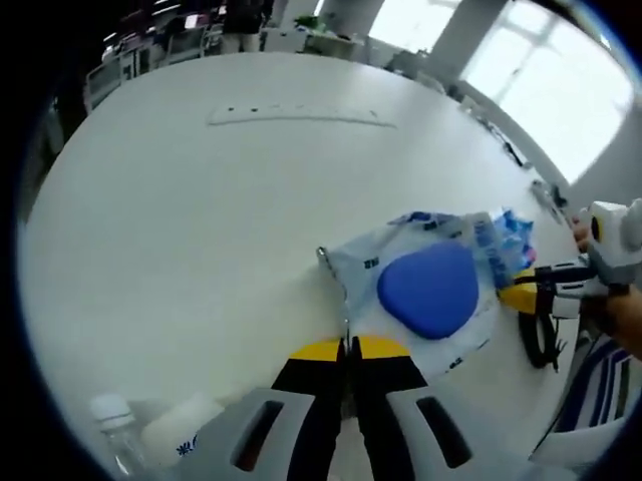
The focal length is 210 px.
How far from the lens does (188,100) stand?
0.214 metres

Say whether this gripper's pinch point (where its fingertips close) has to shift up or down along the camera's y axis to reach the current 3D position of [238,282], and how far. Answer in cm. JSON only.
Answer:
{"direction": "up", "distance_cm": 2.8}

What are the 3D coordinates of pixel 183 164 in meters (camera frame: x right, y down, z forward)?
(-0.155, -0.081, 0.154)

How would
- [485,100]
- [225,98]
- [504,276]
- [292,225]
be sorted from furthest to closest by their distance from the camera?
[485,100], [225,98], [504,276], [292,225]

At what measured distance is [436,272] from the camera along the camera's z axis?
162mm

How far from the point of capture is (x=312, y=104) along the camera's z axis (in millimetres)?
276

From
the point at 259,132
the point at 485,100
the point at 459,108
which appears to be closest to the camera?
the point at 259,132

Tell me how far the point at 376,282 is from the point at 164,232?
16.5 cm

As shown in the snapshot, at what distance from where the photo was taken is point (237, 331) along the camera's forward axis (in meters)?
0.109

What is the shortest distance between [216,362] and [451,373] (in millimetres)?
168

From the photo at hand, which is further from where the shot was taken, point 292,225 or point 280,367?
point 292,225

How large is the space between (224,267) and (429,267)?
15.4cm

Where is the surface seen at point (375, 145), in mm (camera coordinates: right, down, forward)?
(44, -134, 256)

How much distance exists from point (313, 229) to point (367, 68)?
828mm

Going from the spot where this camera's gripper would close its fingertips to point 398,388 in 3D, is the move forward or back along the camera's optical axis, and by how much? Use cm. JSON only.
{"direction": "back", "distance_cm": 6.1}

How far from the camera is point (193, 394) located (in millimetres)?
79

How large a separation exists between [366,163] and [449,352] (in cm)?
20.4

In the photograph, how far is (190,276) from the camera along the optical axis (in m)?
0.114

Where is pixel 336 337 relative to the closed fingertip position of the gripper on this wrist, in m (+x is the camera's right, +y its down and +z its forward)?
(-0.001, 0.006, 0.002)

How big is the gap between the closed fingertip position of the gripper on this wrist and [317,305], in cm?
2.1

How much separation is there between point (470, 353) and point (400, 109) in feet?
1.521

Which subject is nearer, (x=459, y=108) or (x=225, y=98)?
(x=225, y=98)

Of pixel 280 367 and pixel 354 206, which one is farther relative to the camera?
pixel 354 206

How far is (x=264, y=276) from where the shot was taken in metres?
0.132

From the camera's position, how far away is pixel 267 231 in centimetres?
14.9

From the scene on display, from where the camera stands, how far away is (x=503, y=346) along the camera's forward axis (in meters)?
0.159

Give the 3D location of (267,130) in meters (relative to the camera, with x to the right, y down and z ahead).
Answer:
(-0.087, -0.136, 0.211)
